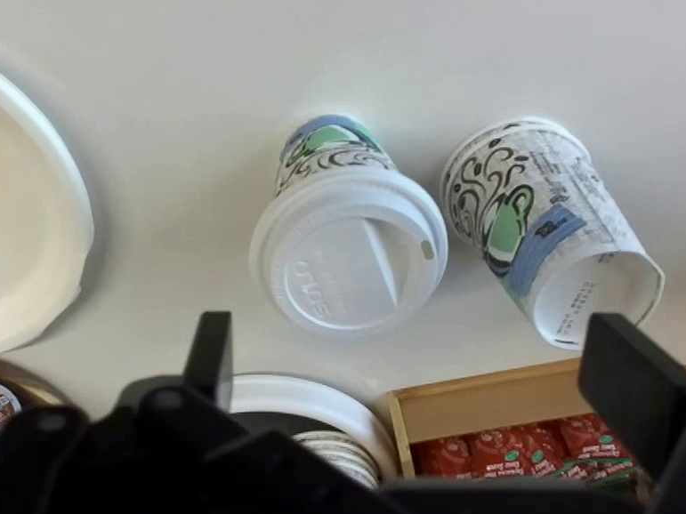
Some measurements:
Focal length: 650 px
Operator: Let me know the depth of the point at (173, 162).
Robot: 38.5 cm
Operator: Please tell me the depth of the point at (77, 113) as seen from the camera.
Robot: 36.2 cm
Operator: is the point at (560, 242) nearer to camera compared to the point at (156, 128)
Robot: Yes
